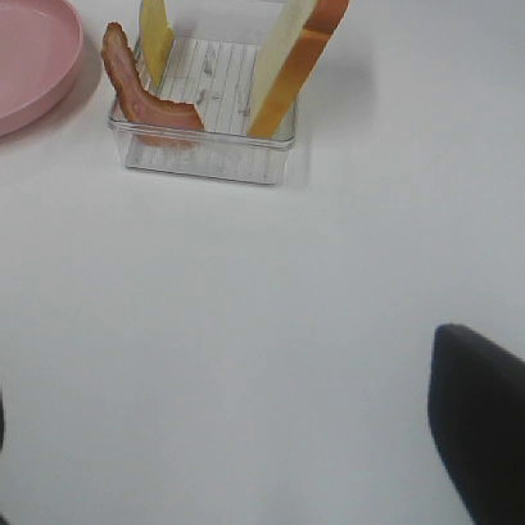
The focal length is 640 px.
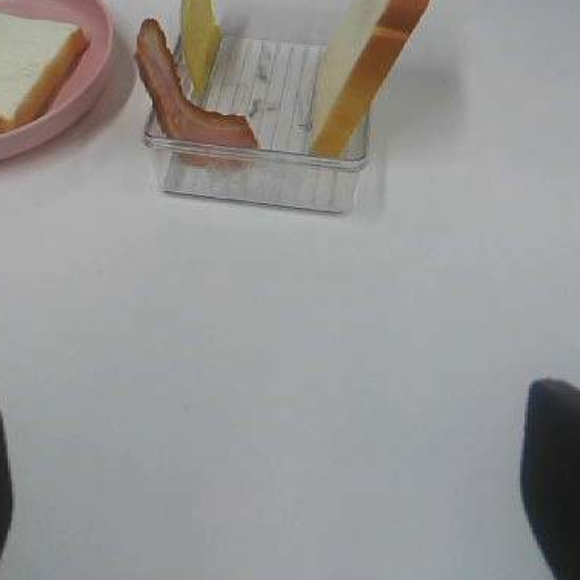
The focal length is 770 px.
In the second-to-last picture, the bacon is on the left.
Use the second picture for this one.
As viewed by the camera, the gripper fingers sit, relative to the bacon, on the right.
